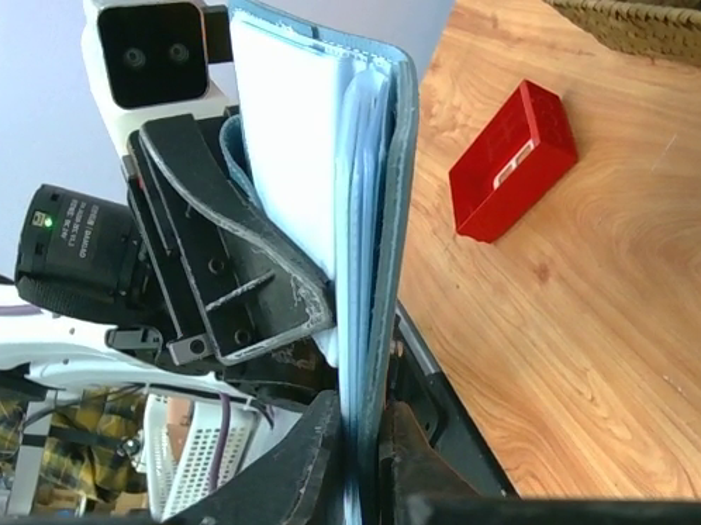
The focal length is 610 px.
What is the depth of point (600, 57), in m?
0.399
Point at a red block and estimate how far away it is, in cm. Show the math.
Location: (521, 154)
Endpoints: (458, 232), (562, 105)
Size in the image = sqrt((562 - 458)**2 + (232 - 105)**2) = 164 px
True size ~ 11.2 cm
Depth = focal length * true size / size in the image = 610 * 11.2 / 164 = 41.7 cm
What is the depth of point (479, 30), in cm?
56.4
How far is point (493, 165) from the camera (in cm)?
44.7
